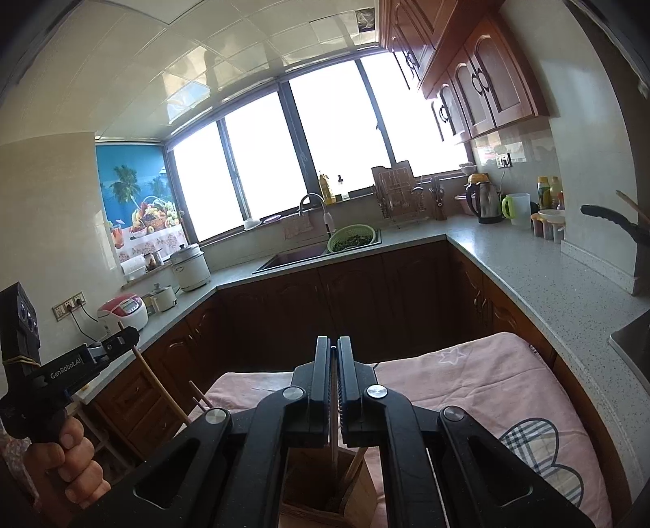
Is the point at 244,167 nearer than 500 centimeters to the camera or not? Yes
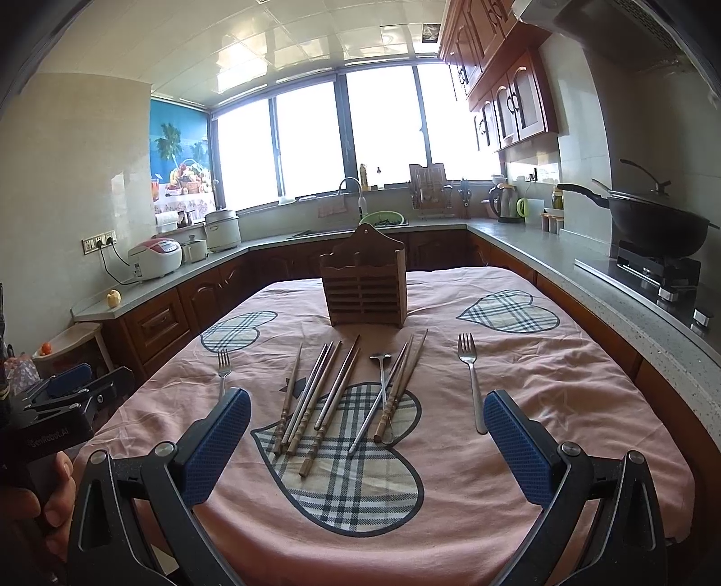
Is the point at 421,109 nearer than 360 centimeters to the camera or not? Yes
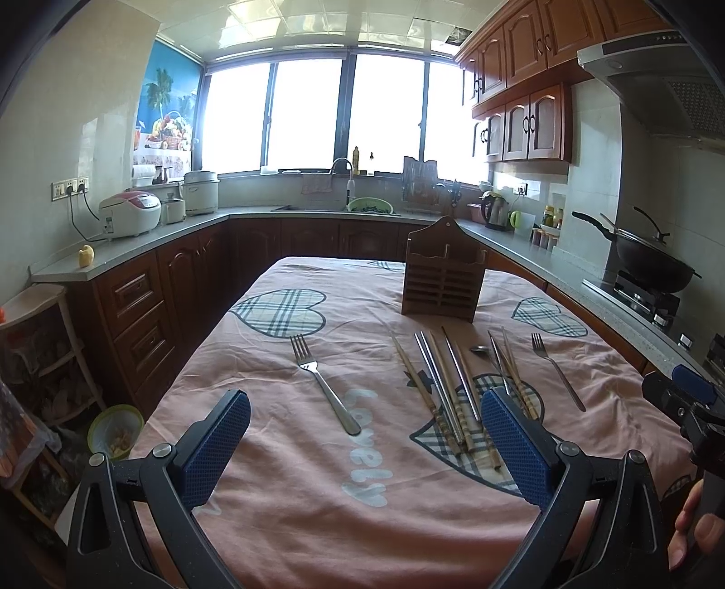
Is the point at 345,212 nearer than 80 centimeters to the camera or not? No
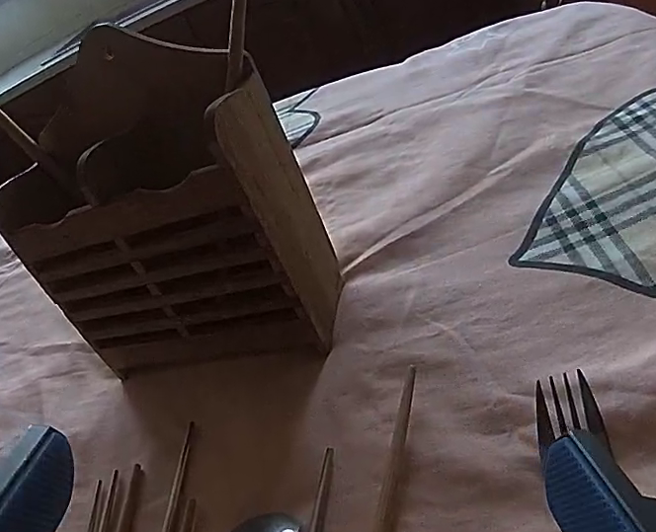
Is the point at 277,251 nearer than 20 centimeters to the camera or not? No
